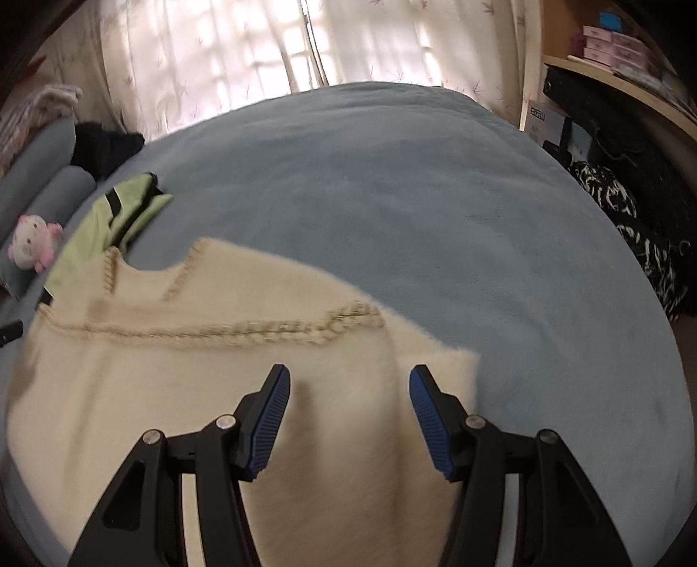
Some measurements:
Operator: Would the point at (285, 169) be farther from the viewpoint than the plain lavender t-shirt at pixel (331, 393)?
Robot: Plain lavender t-shirt not visible
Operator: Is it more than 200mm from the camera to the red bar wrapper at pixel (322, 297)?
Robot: Not in the image
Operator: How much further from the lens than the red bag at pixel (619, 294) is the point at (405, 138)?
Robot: Red bag not found
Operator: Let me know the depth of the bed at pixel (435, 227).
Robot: About 243mm
